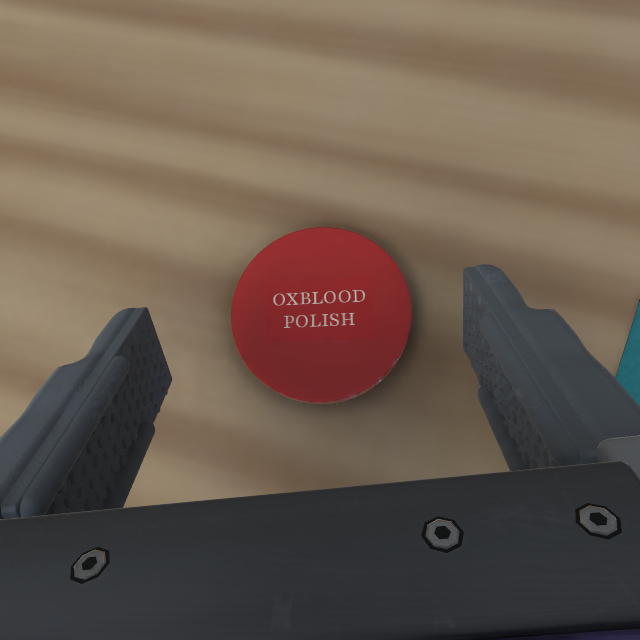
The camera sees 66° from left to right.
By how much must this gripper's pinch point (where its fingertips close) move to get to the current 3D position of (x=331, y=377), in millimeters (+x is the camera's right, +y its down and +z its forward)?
(8, 20, 38)

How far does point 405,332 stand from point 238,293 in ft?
0.230

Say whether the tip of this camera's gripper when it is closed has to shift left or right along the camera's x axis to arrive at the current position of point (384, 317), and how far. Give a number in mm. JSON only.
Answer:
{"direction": "right", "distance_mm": 29}

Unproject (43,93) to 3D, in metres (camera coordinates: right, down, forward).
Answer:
(-0.144, -0.118, 0.256)

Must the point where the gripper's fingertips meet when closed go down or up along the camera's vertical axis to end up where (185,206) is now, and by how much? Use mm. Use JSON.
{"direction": "up", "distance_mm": 55}

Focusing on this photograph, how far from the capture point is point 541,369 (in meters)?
0.098

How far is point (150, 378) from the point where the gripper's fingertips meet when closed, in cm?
5.0

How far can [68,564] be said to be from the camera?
0.202ft

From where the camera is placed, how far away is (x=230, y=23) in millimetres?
256

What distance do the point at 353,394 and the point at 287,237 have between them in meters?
0.072

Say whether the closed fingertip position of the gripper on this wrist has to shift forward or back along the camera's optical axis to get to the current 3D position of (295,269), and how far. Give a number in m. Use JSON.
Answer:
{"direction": "forward", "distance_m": 0.052}

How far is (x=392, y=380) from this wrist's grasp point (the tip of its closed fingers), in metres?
0.060

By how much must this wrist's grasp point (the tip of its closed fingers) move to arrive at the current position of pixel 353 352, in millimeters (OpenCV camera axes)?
(17, 11, 40)

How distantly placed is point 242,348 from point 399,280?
0.069 metres

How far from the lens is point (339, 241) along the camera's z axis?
206 mm

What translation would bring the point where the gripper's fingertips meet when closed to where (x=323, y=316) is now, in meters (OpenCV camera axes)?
(0.005, -0.003, 0.045)

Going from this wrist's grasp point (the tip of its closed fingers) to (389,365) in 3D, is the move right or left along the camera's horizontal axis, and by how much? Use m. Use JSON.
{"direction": "right", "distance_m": 0.030}

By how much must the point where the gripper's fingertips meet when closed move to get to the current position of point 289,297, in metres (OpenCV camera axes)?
(-0.009, -0.011, 0.048)

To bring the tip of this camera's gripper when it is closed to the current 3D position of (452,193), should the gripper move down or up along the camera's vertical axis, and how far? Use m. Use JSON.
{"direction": "up", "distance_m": 0.058}

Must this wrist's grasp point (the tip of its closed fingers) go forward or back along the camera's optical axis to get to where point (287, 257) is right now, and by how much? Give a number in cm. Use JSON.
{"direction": "forward", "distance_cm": 5.3}
